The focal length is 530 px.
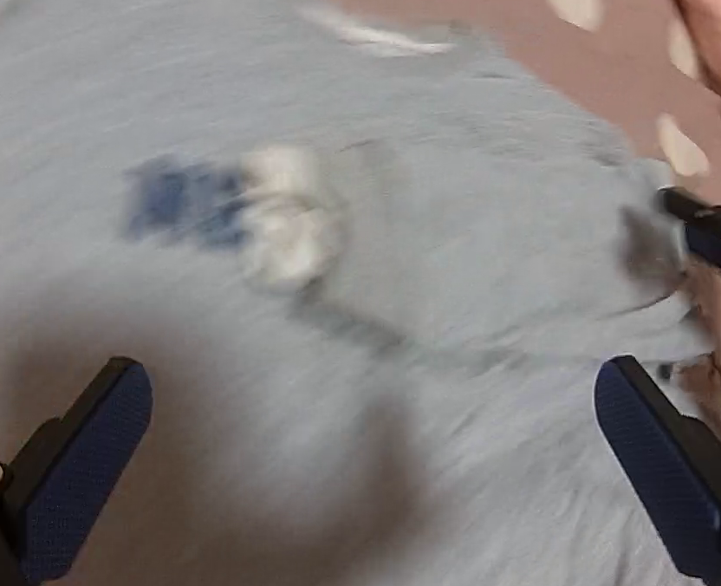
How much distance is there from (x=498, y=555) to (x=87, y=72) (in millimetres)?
280

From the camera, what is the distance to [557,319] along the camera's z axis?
0.263 metres

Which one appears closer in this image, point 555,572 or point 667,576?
point 555,572

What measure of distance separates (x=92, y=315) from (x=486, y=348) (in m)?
0.168

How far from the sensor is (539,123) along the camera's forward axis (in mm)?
328

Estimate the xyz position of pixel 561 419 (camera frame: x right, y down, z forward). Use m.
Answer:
(0.096, 0.064, 0.242)

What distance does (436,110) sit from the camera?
0.291 meters

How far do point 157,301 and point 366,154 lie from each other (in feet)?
0.422

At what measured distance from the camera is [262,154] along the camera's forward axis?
23.4 centimetres

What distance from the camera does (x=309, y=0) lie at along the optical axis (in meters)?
0.282

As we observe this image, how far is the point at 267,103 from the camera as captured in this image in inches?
9.62

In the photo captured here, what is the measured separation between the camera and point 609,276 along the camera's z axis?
11.69 inches

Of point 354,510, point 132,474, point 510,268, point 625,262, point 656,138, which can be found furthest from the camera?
point 656,138

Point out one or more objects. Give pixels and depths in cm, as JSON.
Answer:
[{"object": "grey sweatshirt", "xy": [222, 338], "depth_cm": 19.7}]

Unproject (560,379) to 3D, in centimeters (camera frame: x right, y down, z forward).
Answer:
(9.8, 4.5, 25.1)

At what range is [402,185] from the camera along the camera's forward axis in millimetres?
263

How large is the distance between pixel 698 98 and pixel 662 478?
59.2 centimetres

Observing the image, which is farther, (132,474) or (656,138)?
(656,138)
